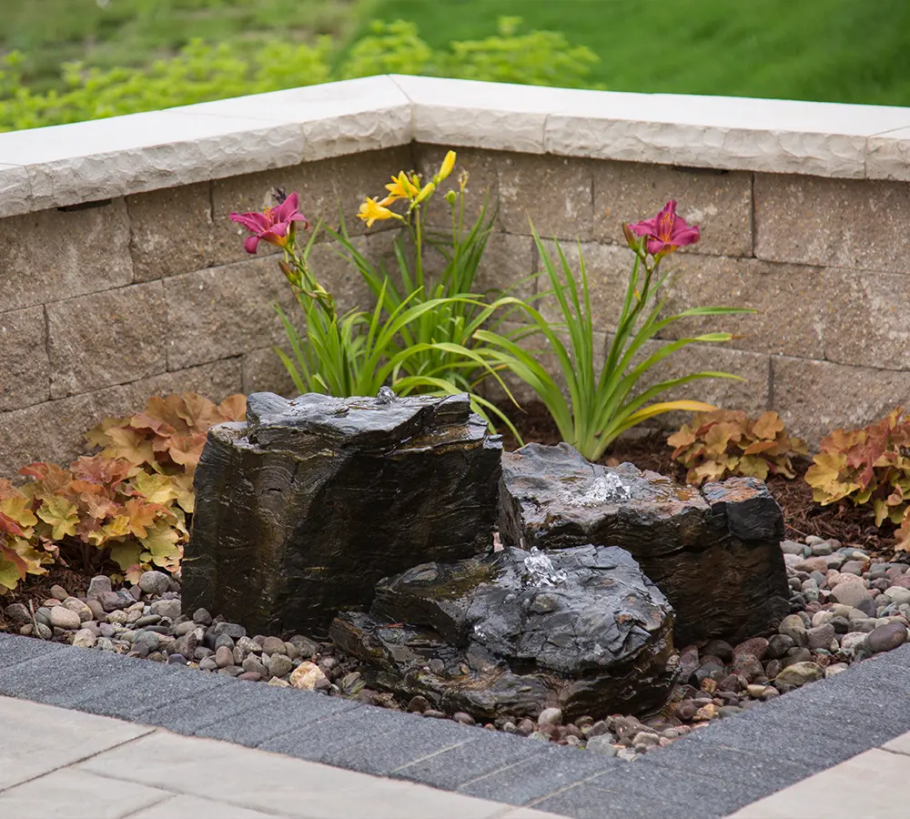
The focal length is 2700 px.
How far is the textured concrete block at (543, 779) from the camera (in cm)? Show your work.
Opposite edges: (470, 783), (601, 814)
True size ≈ 24.7 cm
Apparent size = sqrt((601 - 470)^2 + (814 - 783)^2) = 135 px
Depth = focal length * true size / apparent size = 2700 * 24.7 / 135 = 494.0 cm
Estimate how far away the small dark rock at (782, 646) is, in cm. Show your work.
Opposite edges: (767, 645), (795, 645)
True size ≈ 6.9 cm
Apparent size = 795 - 767 = 28 px
Depth = focal length * true size / apparent size = 2700 * 6.9 / 28 = 665.4 cm
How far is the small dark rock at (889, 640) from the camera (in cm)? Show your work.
Opposite edges: (865, 647), (907, 628)
True size ≈ 11.1 cm
Apparent size = sqrt((907 - 865)^2 + (647 - 628)^2) = 46 px
Depth = focal length * true size / apparent size = 2700 * 11.1 / 46 = 651.5 cm
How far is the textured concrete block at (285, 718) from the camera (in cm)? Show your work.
Opposite edges: (199, 735), (354, 705)
True size ≈ 32.4 cm
Apparent size = sqrt((354 - 199)^2 + (735 - 705)^2) = 158 px
Depth = focal length * true size / apparent size = 2700 * 32.4 / 158 = 553.7 cm
